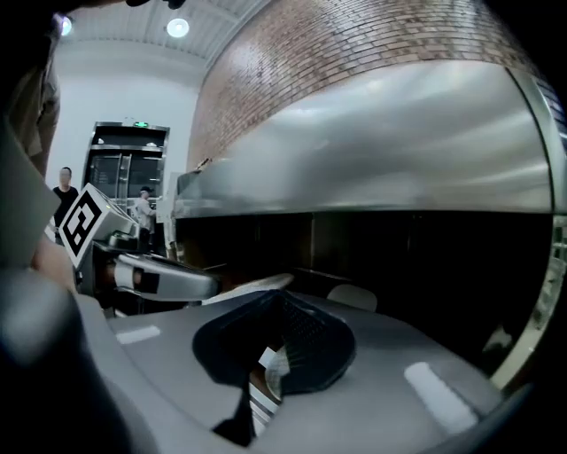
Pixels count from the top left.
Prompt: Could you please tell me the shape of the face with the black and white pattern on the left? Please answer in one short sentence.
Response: It is a square, tilted so that it looks like a diamond.

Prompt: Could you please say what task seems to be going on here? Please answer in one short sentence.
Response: A gripper seems to be working near a large metal hood, but the exact task isn't clear.

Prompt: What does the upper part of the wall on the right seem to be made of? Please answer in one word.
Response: Brick

Prompt: Guess how far the spot seen at (310, 276) is from the lens. Answer in feet. Digits only.
Response: 1.8

